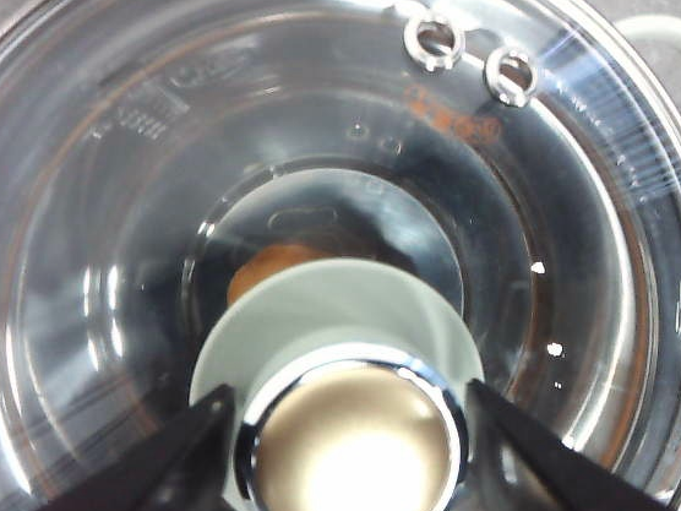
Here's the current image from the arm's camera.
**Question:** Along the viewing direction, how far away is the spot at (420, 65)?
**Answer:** Approximately 6.4 inches.

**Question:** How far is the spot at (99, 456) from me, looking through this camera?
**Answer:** It's roughly 8.3 inches from the lens.

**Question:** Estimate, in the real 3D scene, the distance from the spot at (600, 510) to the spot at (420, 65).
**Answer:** It's about 5.0 inches.

